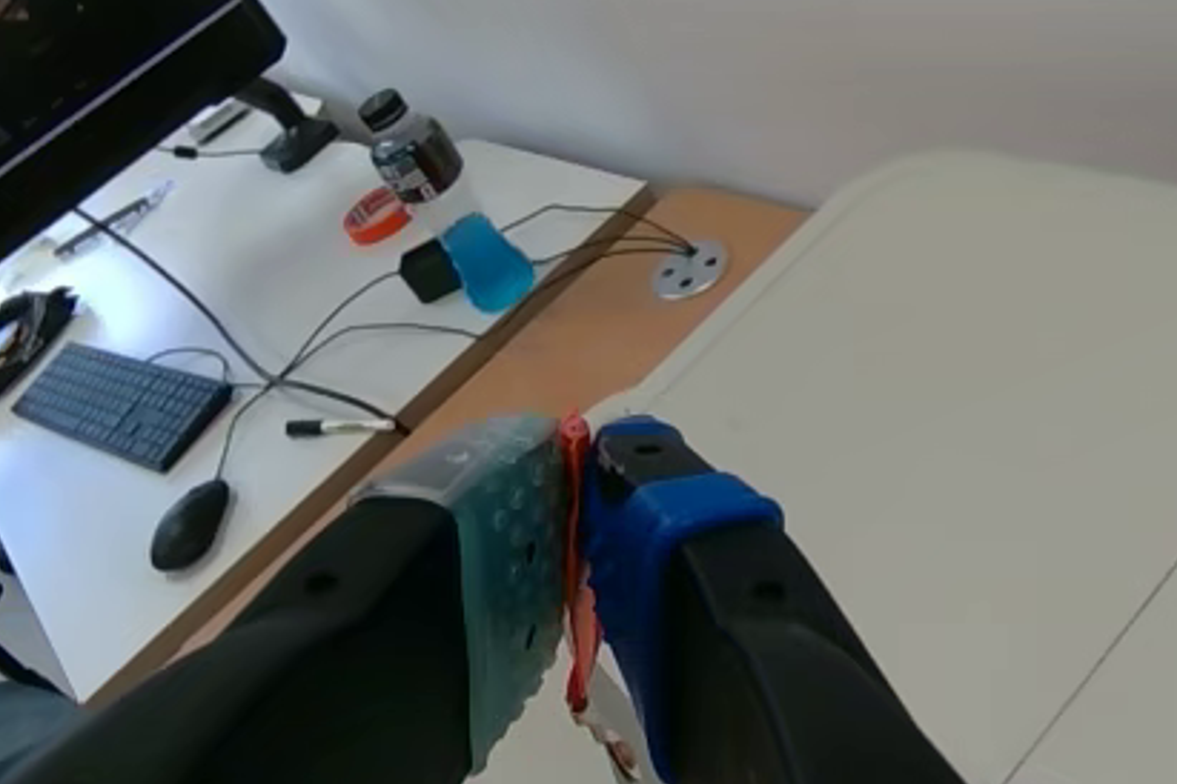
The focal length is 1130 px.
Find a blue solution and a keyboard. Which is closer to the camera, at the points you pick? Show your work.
Blue solution: pixel (493, 270), depth ≈ 105.6 cm
Keyboard: pixel (138, 410), depth ≈ 120.6 cm
Depths: 105.6 < 120.6
Answer: blue solution
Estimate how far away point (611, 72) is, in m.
1.066
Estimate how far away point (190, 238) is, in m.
1.500
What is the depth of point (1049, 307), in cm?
49.0
